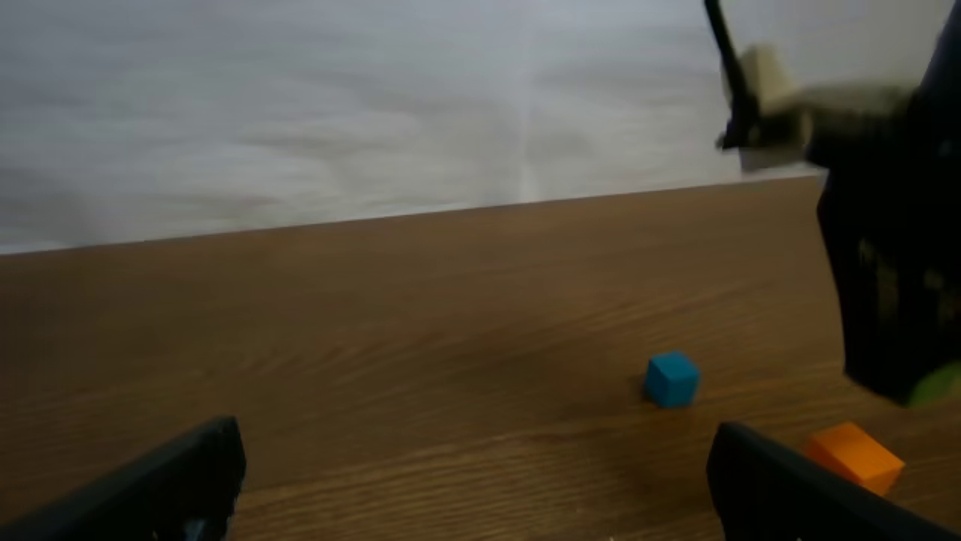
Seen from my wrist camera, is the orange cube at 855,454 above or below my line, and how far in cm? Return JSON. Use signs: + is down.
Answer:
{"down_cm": 10.7}
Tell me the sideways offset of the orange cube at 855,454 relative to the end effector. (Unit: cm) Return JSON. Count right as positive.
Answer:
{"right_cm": 18.2}
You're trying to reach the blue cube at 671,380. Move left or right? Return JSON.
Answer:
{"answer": "right"}
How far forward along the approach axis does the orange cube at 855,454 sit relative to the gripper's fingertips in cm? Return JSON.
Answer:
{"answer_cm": 10.3}
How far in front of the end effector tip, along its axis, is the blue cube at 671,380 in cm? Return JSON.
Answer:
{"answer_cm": 20.3}
